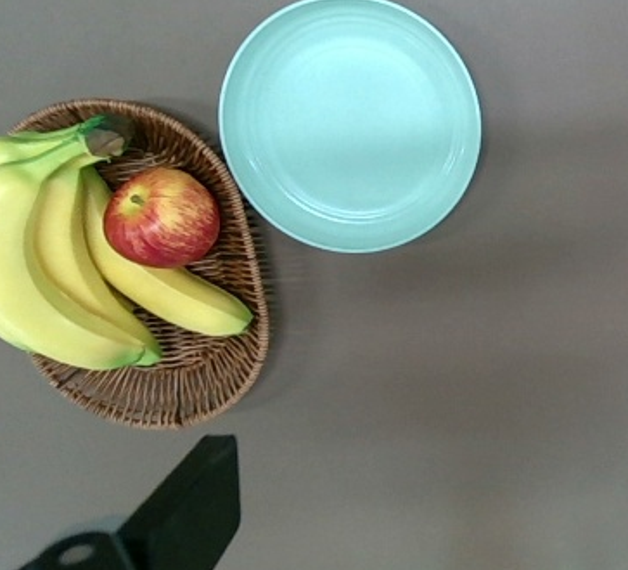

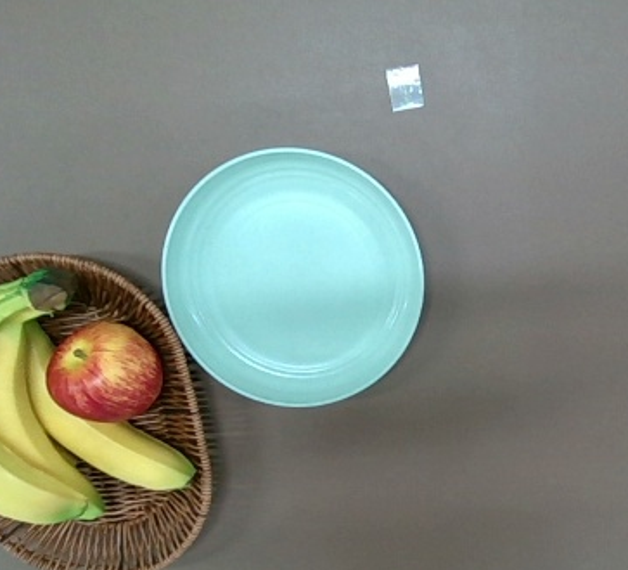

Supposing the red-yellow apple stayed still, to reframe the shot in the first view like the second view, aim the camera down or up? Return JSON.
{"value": "up"}
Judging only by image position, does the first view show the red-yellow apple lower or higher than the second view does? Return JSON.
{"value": "higher"}
